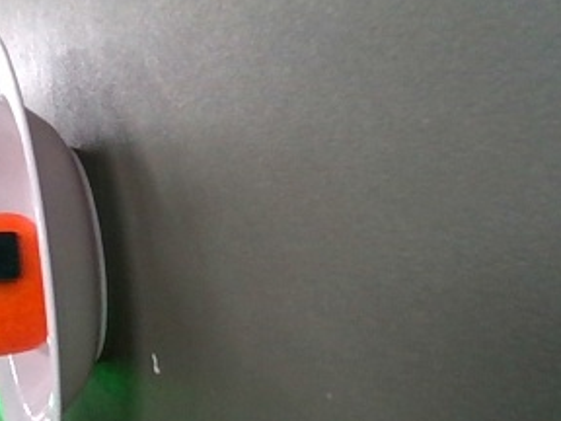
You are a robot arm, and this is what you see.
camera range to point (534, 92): 110 mm
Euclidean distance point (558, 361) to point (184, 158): 136 mm
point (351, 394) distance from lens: 156 mm
